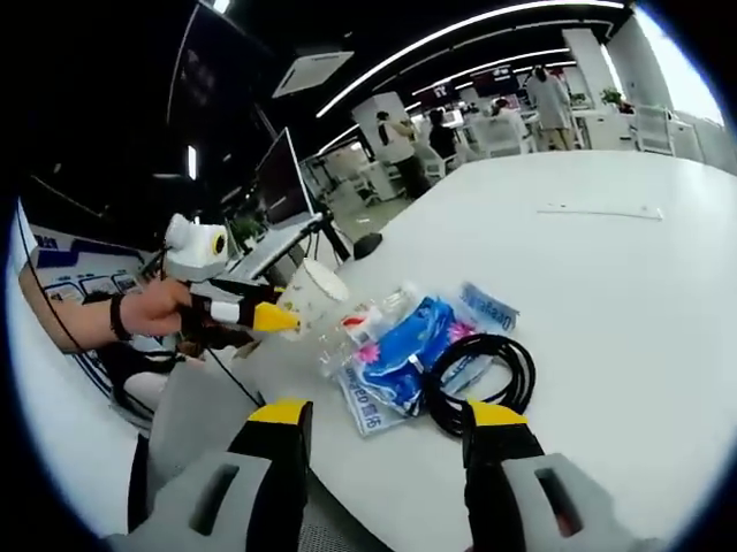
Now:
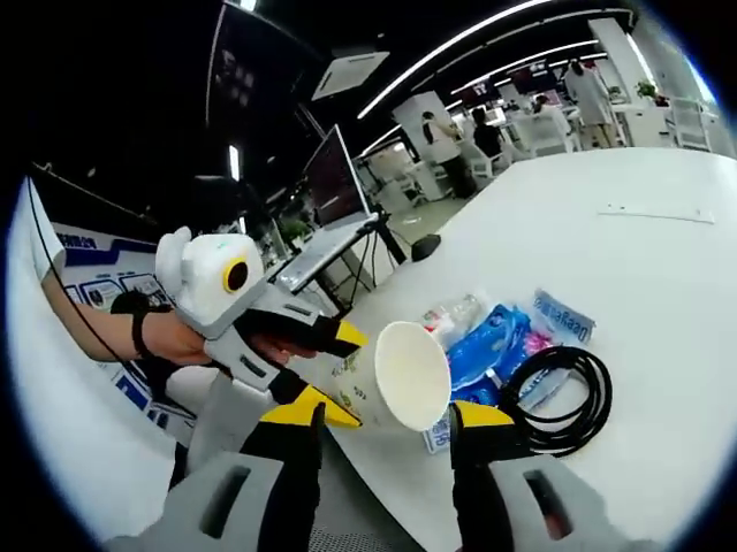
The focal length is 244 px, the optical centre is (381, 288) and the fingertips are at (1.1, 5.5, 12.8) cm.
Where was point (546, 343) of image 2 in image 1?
[470, 331]
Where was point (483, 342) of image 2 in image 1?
[410, 331]
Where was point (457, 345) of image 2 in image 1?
[387, 335]
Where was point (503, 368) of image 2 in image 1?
[426, 355]
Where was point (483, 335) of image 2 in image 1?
[410, 325]
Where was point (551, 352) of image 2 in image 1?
[473, 339]
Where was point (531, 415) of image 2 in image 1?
[455, 399]
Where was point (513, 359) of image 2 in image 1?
[436, 347]
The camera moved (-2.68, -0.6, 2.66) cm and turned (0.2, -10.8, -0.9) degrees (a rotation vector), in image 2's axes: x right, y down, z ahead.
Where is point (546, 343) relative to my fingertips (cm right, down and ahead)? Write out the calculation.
Match in image 1: (470, 331)
Lens distortion: too large to triangulate
Depth ≈ 20.7 cm
Right of the camera ≈ 17.2 cm
Down from the camera ≈ 5.8 cm
From the fingertips = (right, down, depth) - fingertips = (17.2, 5.8, 20.7) - (1.1, 5.5, 12.8) = (16.1, 0.3, 7.9) cm
Between the fingers? no
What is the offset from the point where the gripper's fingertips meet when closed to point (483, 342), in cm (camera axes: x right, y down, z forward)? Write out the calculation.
Match in image 1: (410, 331)
Lens distortion: too large to triangulate
Depth ≈ 25.9 cm
Right of the camera ≈ 11.8 cm
Down from the camera ≈ 6.3 cm
From the fingertips = (right, down, depth) - fingertips = (11.8, 6.3, 25.9) - (1.1, 5.5, 12.8) = (10.7, 0.8, 13.1) cm
Between the fingers? no
